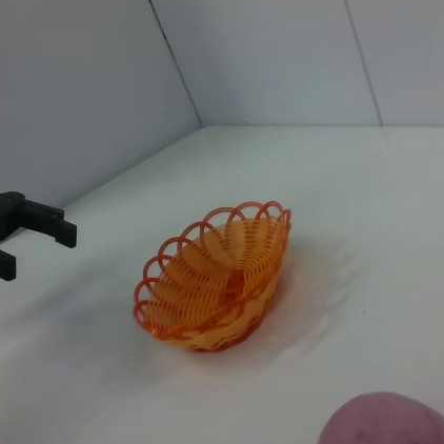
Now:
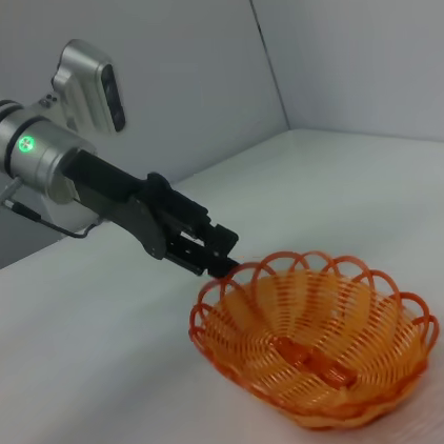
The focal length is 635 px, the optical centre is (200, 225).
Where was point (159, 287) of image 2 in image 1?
[91, 283]
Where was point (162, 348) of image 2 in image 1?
[99, 335]
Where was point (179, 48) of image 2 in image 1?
[88, 58]
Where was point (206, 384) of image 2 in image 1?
[142, 359]
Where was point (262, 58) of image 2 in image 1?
[169, 62]
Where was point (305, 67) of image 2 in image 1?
[210, 68]
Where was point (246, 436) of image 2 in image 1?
[181, 395]
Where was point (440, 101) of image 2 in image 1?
[330, 89]
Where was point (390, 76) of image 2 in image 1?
[286, 70]
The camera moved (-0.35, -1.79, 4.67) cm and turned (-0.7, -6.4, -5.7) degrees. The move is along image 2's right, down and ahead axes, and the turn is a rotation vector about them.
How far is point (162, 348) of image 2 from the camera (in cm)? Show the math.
In image 1: (99, 335)
Lens distortion: small
Without the rotation = (99, 335) rotated by (0.7, 6.4, 5.7) degrees = (161, 319)
Disparity in y = 319 - 348 = -29 px
Pixels from centre = 319 - 225 = 94 px
Depth = (focal length * move down - pixels from centre * move ahead) / disparity = (635 * (-1.79) - 94 * 4.67) / (-29) = (-1136.65 - 438.98) / (-29) = -1575.63 / (-29) = 54.3 cm
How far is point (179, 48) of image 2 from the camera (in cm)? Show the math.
In image 1: (88, 58)
Lens distortion: small
Without the rotation = (88, 58) rotated by (0.7, 6.4, 5.7) degrees = (177, 45)
Disparity in y = 45 - 48 = -3 px, too small to triangulate
Depth ≈ 94.8 cm
